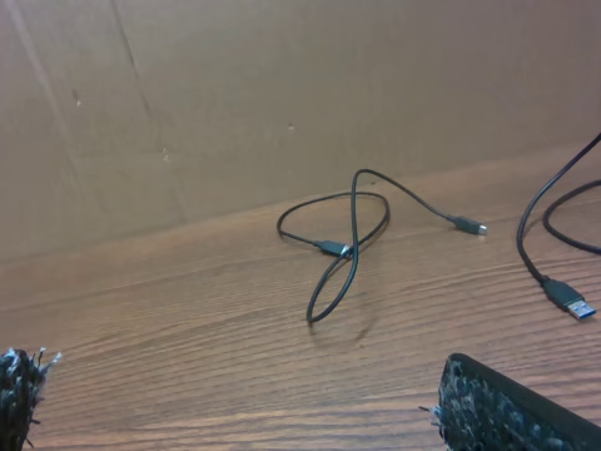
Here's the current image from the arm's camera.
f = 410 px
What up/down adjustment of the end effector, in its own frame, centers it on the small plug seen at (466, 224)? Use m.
Down by 0.112 metres.
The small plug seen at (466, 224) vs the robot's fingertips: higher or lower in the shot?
Higher.
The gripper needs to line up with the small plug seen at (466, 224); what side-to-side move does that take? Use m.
Right by 0.238 metres.
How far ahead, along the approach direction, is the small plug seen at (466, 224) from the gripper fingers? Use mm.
327 millimetres.
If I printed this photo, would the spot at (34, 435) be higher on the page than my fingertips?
No.
